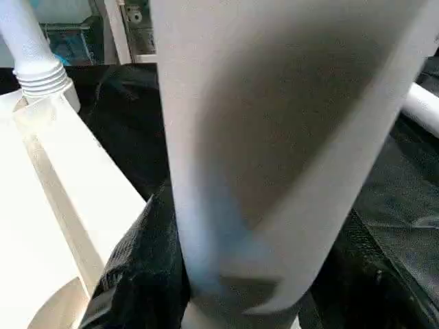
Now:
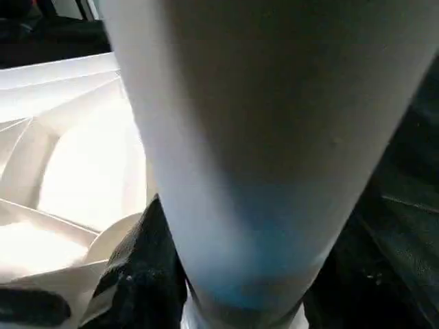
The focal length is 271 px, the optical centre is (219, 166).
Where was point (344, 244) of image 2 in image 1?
on the gripper
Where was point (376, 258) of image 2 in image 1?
on the gripper
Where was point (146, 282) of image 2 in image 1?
on the gripper
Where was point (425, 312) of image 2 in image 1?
on the gripper
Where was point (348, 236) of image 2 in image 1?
on the gripper
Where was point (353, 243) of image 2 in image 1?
on the gripper
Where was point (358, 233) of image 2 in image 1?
on the gripper
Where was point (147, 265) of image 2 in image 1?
on the gripper
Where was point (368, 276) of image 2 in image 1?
on the gripper
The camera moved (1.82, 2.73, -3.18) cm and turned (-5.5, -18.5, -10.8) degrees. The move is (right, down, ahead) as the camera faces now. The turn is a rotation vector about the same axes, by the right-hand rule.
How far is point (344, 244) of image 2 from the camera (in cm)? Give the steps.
In image 1: it moves with the camera, so can't triangulate
Estimated depth ≈ 7.2 cm
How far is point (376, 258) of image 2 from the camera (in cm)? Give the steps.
In image 1: it moves with the camera, so can't triangulate
Estimated depth ≈ 6.6 cm
